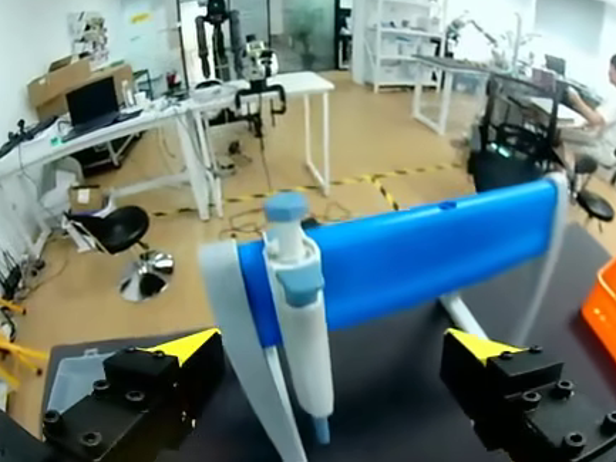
straight-line distance the blue stand at (x=430, y=246) to the pipette at (x=303, y=343) (m) = 0.10
closer one (the pipette at (x=303, y=343), the blue stand at (x=430, y=246)) = pipette
measured depth of the spot at pixel (x=327, y=22) (m) = 4.56
d(the spot at pixel (x=437, y=6), the spot at pixel (x=262, y=273)) (m) = 5.12
Distance (the spot at pixel (x=333, y=171), the spot at pixel (x=279, y=302)) (m) = 2.17
the spot at pixel (x=437, y=6) vs the spot at pixel (x=262, y=273) nearer camera = spot at pixel (x=262, y=273)
the spot at pixel (x=495, y=108) depth from viewpoint (m) = 1.25
